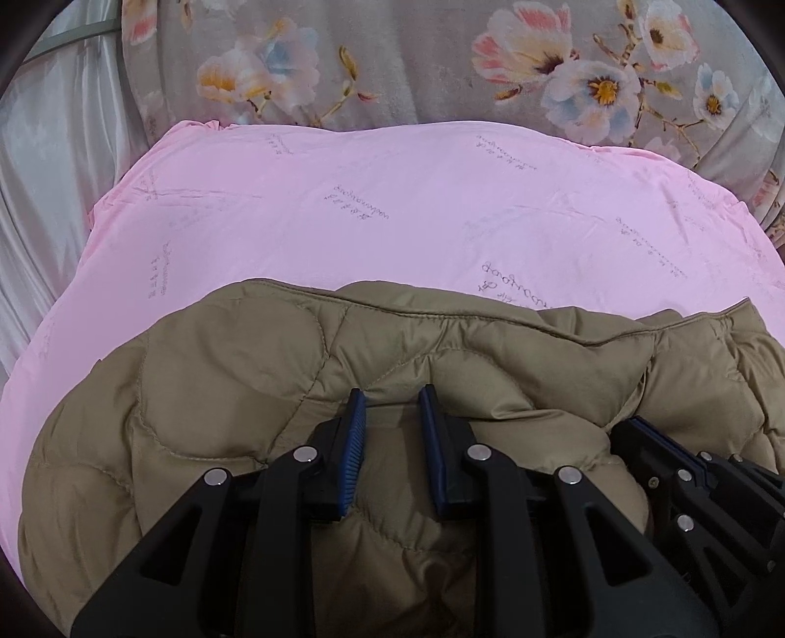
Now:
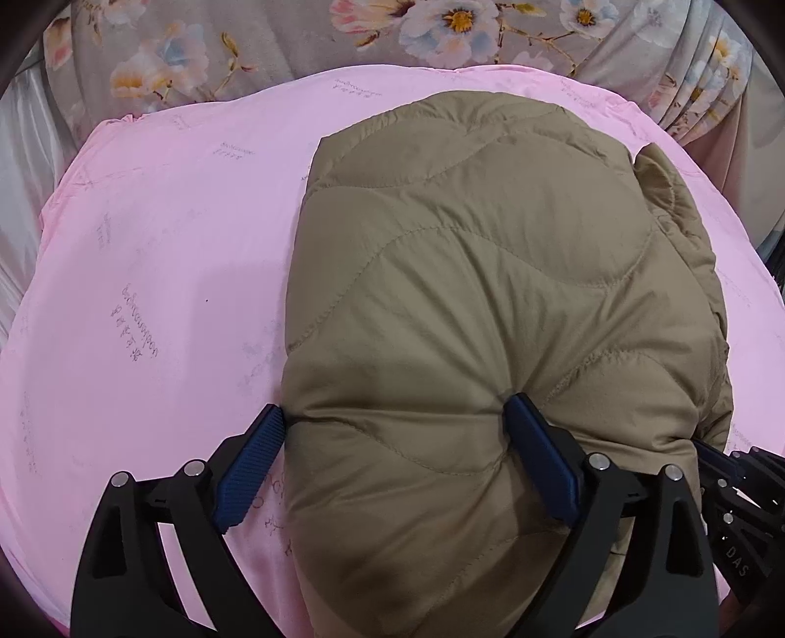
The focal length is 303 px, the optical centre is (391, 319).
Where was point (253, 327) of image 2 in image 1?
hidden
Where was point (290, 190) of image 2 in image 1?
hidden
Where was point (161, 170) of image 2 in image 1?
[250, 204]
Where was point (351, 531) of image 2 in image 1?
out of view
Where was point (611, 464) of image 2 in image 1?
on the gripper
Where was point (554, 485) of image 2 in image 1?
on the gripper
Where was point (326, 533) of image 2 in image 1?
out of view
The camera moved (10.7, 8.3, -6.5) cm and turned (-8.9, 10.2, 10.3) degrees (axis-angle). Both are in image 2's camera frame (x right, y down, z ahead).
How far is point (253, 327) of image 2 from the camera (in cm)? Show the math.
Same point in image 1: hidden, so can't triangulate
Depth ~ 18.3 cm
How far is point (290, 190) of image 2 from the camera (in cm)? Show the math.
Same point in image 1: hidden, so can't triangulate
Depth ~ 26.8 cm
